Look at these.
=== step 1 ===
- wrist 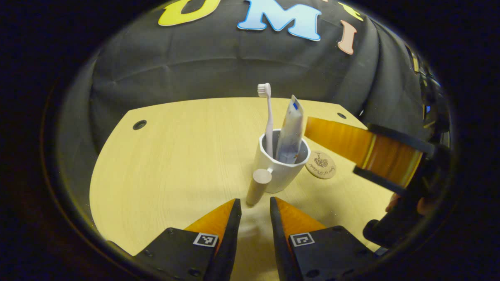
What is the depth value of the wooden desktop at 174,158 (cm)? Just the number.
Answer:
26.9
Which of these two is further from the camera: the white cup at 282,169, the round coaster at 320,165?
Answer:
round coaster
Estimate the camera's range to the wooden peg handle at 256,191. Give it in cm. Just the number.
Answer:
16.1
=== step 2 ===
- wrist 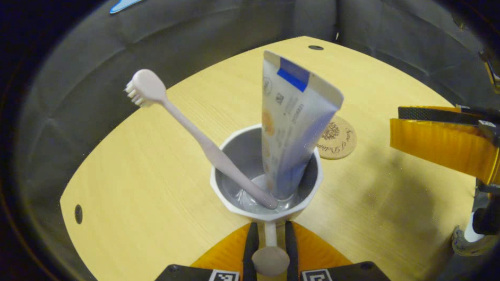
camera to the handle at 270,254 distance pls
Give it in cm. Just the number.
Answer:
7.5
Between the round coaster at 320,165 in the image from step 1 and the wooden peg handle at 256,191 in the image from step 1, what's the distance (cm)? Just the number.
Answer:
23.6
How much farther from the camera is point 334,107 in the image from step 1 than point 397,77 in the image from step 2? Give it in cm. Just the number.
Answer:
30.8
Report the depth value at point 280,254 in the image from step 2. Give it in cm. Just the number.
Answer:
7.4
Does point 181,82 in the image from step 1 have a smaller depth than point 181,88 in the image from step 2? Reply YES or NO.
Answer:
NO.
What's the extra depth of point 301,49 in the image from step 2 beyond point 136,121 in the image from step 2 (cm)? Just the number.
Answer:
11.0
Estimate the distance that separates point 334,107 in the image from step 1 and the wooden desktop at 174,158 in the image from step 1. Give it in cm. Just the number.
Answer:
83.9
